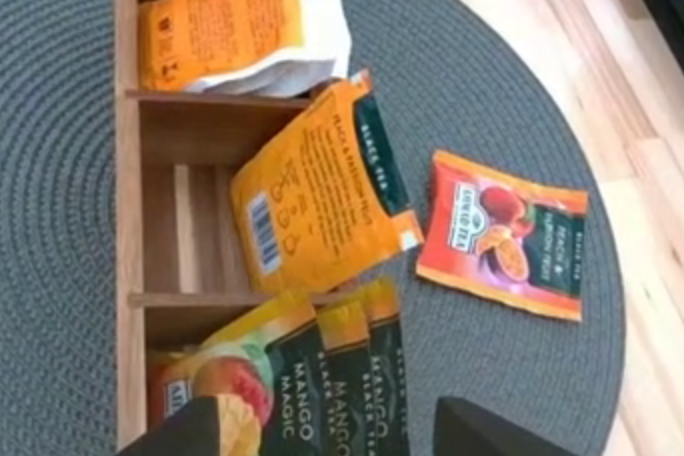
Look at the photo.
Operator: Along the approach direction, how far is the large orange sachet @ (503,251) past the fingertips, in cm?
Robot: 17.9 cm
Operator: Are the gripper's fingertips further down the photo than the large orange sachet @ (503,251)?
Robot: yes
